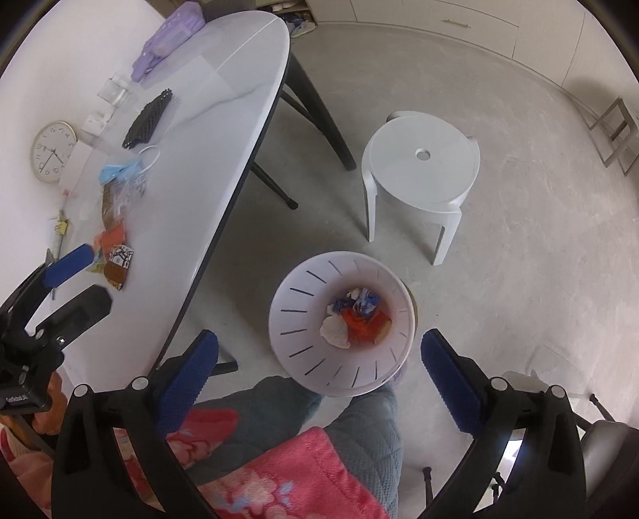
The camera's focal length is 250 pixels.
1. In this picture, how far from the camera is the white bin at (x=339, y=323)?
61 centimetres, roughly.
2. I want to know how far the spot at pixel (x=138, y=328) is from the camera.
I'd estimate 25 centimetres.
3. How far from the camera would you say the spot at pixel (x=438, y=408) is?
The spot at pixel (x=438, y=408) sits about 74 centimetres away.
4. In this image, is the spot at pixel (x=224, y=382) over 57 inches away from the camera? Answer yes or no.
No.
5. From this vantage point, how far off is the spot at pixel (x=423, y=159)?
I'd estimate 50 centimetres.
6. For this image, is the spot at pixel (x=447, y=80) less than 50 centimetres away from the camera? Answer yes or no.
No.
